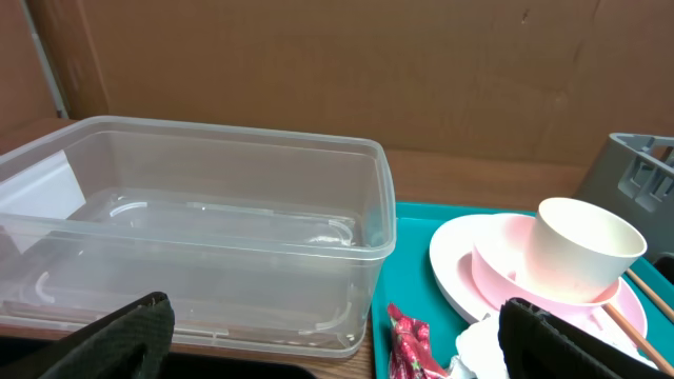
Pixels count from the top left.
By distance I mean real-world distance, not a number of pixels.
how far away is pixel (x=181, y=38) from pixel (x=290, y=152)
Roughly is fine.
Looks like 35 centimeters.
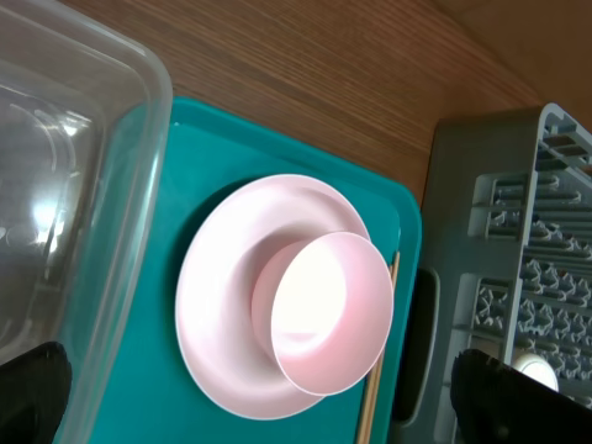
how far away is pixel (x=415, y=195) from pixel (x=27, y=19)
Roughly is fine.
Looks like 37 centimeters.
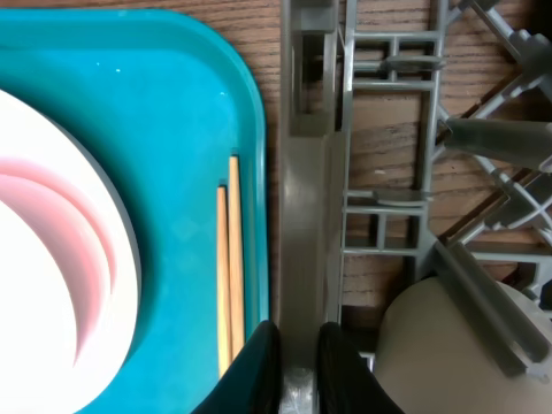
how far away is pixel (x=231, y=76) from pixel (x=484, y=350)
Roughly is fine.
Looks like 14 centimeters.
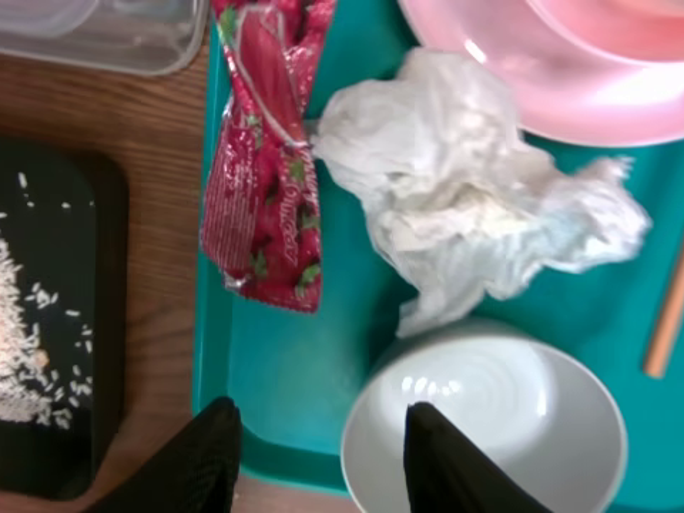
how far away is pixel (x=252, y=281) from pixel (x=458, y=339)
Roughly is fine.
Looks like 9 centimeters.
